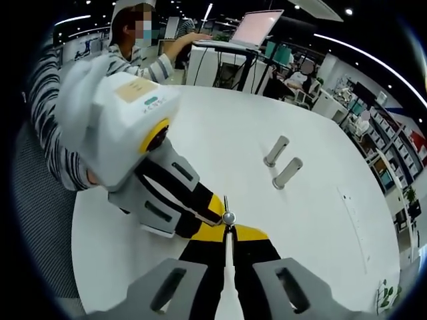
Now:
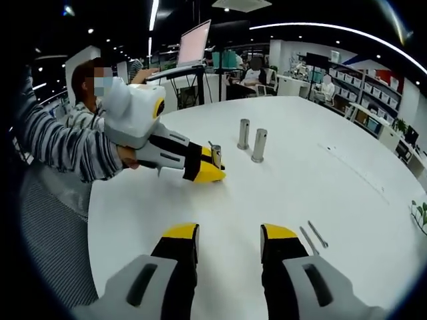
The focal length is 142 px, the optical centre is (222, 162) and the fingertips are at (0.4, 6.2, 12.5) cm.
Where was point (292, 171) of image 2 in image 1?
[304, 212]
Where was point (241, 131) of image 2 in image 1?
[275, 148]
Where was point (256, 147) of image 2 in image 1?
[283, 174]
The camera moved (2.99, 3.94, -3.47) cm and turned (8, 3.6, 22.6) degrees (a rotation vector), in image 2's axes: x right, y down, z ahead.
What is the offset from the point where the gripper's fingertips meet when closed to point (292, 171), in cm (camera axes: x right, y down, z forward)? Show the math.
Same point in image 1: (304, 212)
Lens distortion: large, but it mostly cancels out here
Without the rotation = (304, 212) rotated by (-8, -3.6, -22.6) degrees = (312, 198)
Disparity in y = 198 - 171 = 27 px
Pixels from centre = 198 - 162 = 36 px
Depth = (focal length × move down - pixels from centre × move ahead) / disparity = (142 × 3.94 - 36 × (-3.47)) / 27 = (559.48 - (-124.92)) / 27 = 684.4 / 27 = 25.3 cm
Right of the camera ≈ 13.8 cm
Down from the camera ≈ 1.7 cm
Offset = (right, down, depth) - fingertips = (13.8, 1.7, 25.3) - (0.4, 6.2, 12.5) = (13.4, -4.5, 12.8) cm
Between the fingers? no
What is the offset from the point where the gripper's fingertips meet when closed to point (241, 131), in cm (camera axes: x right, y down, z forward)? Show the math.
Same point in image 1: (275, 148)
Lens distortion: too large to triangulate
Depth by eye ≈ 28.6 cm
Right of the camera ≈ 4.1 cm
Down from the camera ≈ -6.5 cm
Offset = (right, down, depth) - fingertips = (4.1, -6.5, 28.6) - (0.4, 6.2, 12.5) = (3.7, -12.7, 16.1) cm
Between the fingers? no
